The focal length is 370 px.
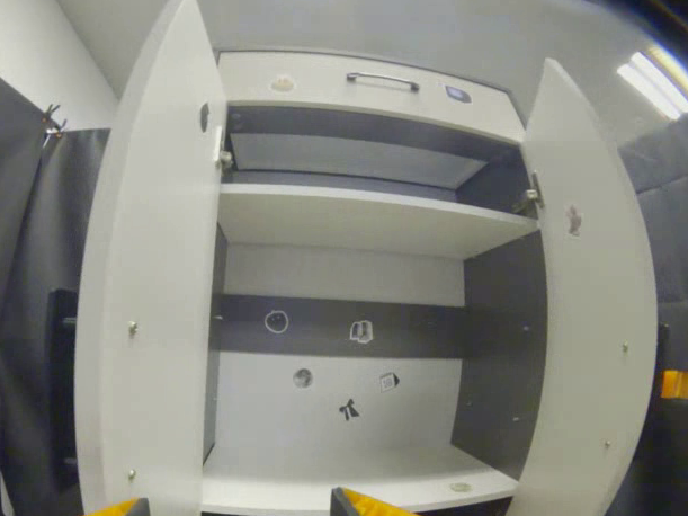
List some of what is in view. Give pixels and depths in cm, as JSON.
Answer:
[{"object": "single handle", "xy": [382, 78], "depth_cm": 52.2}]

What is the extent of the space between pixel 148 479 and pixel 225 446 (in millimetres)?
474

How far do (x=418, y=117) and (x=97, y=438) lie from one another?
1.902 ft

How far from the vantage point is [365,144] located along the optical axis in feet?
2.01

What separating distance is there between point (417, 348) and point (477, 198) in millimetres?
366

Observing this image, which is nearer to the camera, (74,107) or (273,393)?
(273,393)

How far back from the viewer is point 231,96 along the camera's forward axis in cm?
47.3

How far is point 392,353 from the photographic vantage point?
69.1cm

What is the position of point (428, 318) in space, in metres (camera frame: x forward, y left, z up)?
(0.724, -0.178, -0.132)

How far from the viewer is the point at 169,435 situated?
21.5 cm

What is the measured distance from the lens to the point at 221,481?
40.3 cm

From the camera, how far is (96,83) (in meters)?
1.60

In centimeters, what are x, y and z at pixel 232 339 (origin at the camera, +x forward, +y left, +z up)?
(63.8, 20.8, -17.4)

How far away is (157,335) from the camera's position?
8.02 inches

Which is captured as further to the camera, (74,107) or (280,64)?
(74,107)

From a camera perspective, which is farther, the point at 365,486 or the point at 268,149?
the point at 268,149

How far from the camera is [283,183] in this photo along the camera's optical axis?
0.72 meters

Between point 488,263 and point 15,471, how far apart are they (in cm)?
129.3
